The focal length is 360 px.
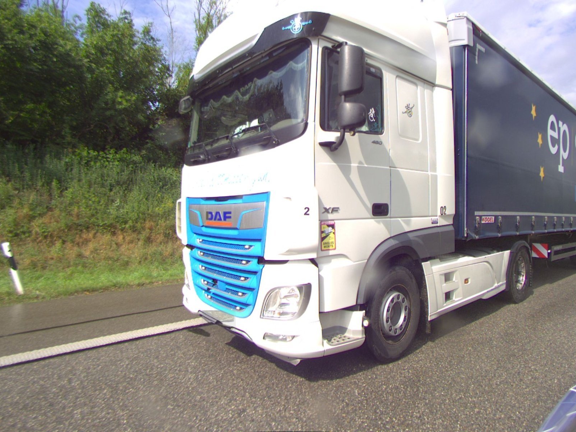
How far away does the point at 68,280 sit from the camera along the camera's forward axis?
24.6 ft

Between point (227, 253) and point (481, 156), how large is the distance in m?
3.62

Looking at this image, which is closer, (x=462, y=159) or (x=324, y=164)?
(x=324, y=164)

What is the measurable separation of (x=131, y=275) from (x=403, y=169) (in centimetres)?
688

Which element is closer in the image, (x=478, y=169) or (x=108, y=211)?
(x=478, y=169)

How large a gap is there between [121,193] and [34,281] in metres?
4.76

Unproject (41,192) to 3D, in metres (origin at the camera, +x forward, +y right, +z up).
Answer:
(10.43, -7.10, 0.65)

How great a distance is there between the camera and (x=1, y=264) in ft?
27.8

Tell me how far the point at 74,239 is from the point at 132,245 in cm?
147

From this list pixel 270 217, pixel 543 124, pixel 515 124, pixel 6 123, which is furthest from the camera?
pixel 6 123

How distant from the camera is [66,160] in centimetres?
1248

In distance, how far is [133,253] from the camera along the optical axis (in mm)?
10319

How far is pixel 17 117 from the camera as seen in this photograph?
42.4 feet

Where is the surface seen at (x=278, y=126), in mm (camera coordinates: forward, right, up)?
(3476, -92, 838)

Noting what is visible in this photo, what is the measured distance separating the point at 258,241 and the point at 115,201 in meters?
9.24

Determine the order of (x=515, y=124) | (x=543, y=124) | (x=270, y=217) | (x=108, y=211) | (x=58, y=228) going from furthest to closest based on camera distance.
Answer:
(x=108, y=211) → (x=58, y=228) → (x=543, y=124) → (x=515, y=124) → (x=270, y=217)

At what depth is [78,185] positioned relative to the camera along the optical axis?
39.1 ft

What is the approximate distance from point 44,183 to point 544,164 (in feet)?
44.4

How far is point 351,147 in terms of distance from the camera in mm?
3212

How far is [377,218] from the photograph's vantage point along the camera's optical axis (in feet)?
11.4

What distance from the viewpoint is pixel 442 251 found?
423 cm

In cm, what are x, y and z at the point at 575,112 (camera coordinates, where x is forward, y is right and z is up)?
(827, 677, 233)

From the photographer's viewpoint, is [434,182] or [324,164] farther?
[434,182]
